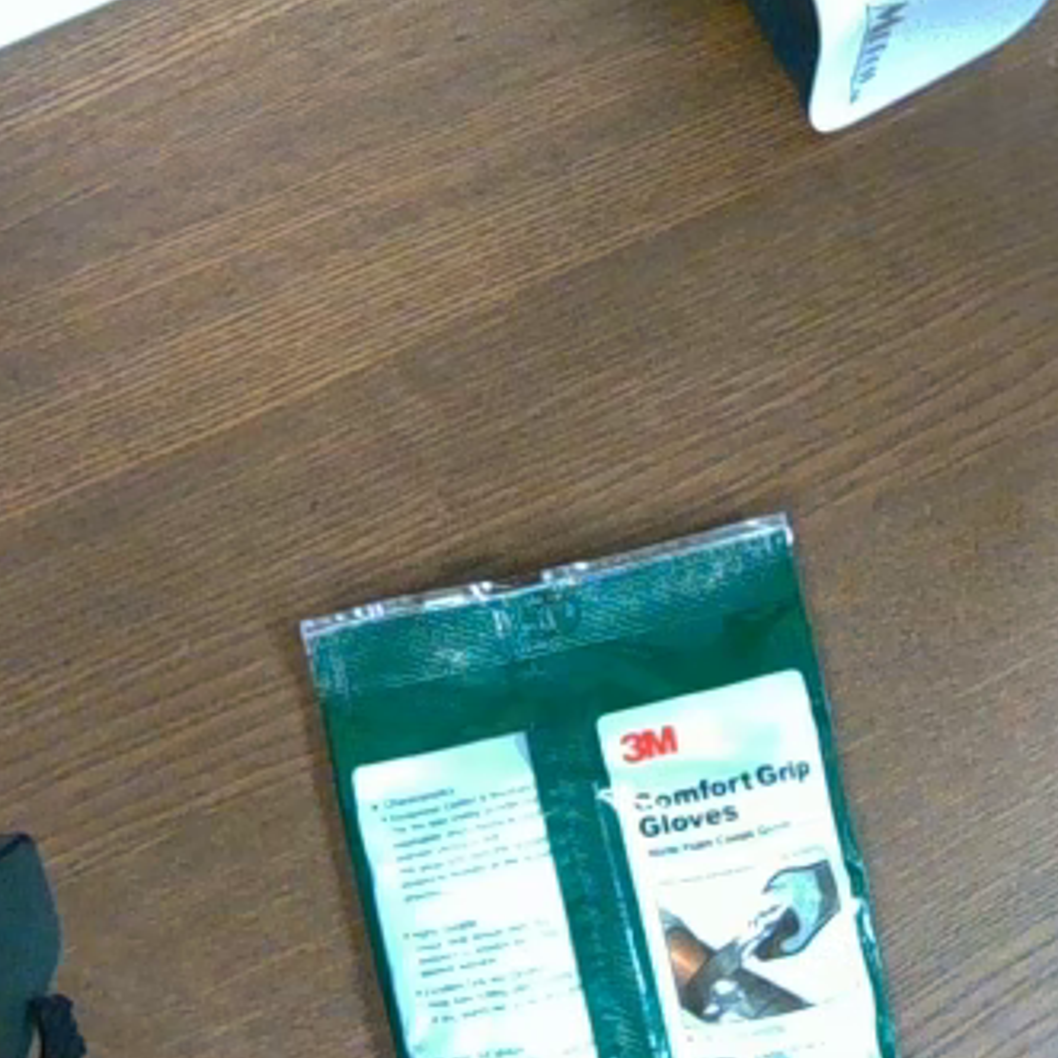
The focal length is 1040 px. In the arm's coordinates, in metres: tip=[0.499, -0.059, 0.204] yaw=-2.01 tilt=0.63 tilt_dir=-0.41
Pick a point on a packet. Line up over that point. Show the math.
Packet: at (602, 826)
Where the gripper would land: (581, 763)
Offset right in the image ~ 0.006 m
Offset up in the image ~ -0.017 m
Image right, in the arm's axes = (cos(yaw), sin(yaw)) = (cos(-2.01), sin(-2.01)) = (-0.425, -0.905)
Image up, in the arm's axes = (-sin(yaw), cos(yaw)) = (0.905, -0.425)
Move = offset right * image right + offset up * image up = 0.006 * (-0.425, -0.905) + (-0.017) * (0.905, -0.425) = (-0.018, 0.002) m
New position = tip + move = (0.499, -0.059) + (-0.018, 0.002) = (0.481, -0.057) m
Distance to move = sqrt((-0.018)**2 + 0.002**2) = 0.018 m
Lined up before the move (within 0.02 m)? 0.018 < 0.02, so yes
